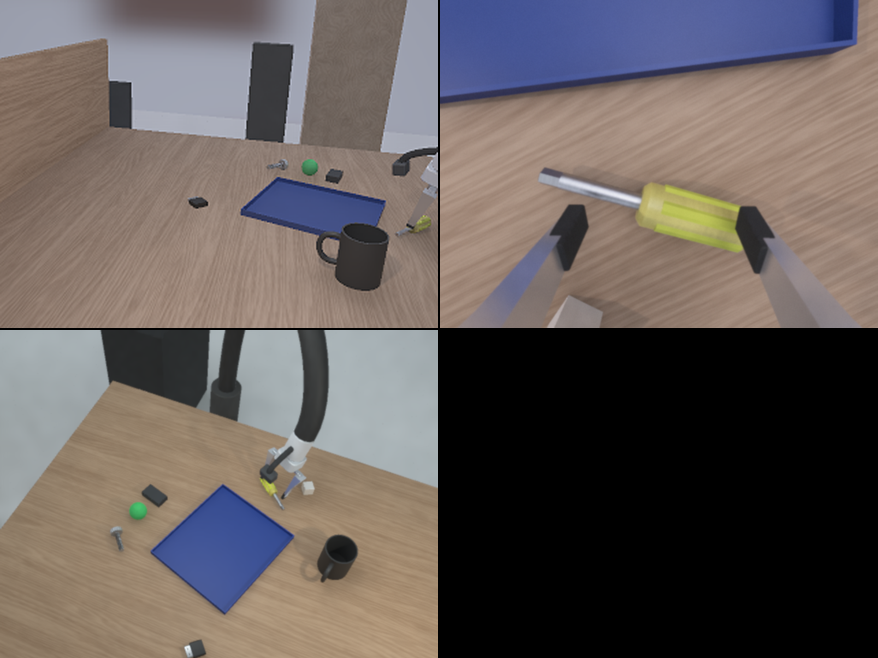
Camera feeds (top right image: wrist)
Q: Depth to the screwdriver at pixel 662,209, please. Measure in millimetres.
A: Close to 98 mm.
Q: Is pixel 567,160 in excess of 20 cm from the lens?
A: No
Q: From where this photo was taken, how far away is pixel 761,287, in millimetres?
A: It's roughly 138 mm from the lens.
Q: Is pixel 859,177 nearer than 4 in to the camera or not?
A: No
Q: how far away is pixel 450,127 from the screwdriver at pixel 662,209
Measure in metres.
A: Estimated: 0.116 m.
